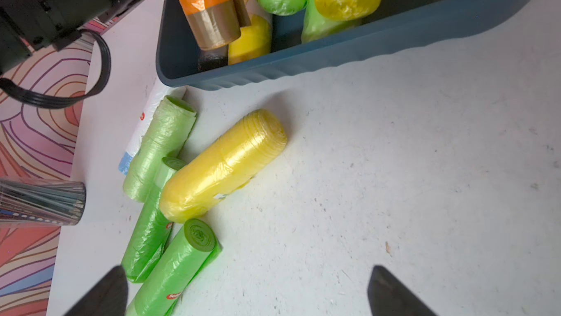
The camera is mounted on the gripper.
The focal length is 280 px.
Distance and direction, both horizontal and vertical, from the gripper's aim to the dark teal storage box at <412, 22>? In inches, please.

right: 3.7, up: 2.6

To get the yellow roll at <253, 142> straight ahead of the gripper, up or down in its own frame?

down

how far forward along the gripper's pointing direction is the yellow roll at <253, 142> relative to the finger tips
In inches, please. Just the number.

6.4

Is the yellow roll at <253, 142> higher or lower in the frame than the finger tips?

higher

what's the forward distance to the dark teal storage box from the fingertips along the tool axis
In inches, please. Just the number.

4.1

